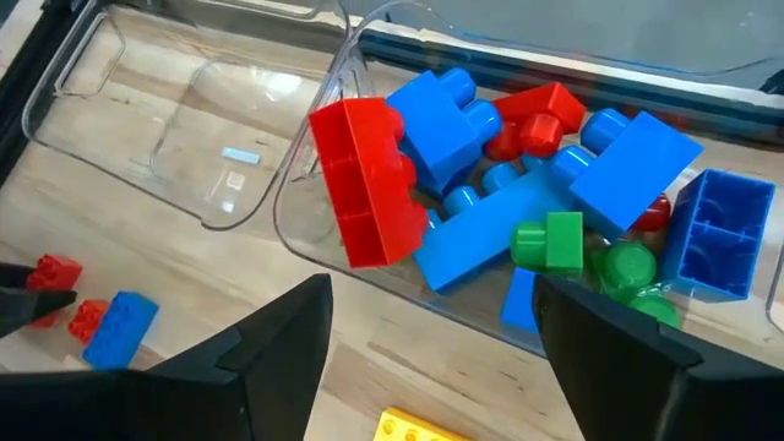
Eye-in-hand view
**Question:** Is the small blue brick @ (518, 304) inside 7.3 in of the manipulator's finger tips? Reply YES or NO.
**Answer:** YES

